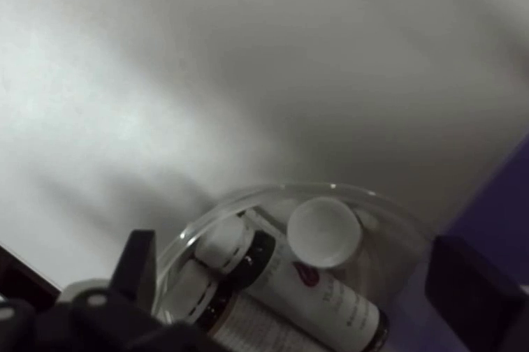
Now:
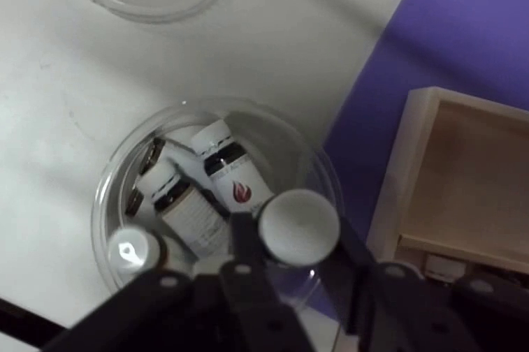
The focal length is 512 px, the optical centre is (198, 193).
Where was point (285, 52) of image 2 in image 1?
[479, 39]
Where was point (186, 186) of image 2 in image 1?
moved
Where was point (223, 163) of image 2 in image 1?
moved
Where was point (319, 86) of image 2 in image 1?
[512, 95]
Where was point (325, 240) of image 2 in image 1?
moved
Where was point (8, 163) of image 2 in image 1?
[88, 110]
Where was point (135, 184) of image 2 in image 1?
moved
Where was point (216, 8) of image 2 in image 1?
out of view
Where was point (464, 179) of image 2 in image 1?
out of view
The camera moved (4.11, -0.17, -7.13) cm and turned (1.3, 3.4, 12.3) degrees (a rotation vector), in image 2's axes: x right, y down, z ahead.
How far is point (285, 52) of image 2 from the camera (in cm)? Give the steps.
Match in image 1: (479, 39)
Lens distortion: small
Without the rotation = (479, 39) rotated by (-1.3, -3.4, -12.3) degrees = (403, 5)
Shift in x = 403 - 285 = 118 px
Pixels from centre = 403 - 198 = 205 px
Depth = (focal length * move right - pixels from centre * move ahead) / shift = (512 * 4.11 - 205 * (-7.13)) / 118 = (2104.32 - (-1461.65)) / 118 = 3565.97 / 118 = 30.2 cm
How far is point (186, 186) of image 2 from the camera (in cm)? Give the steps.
Match in image 1: it moved, so can't triangulate
Depth by eye: about 26.1 cm
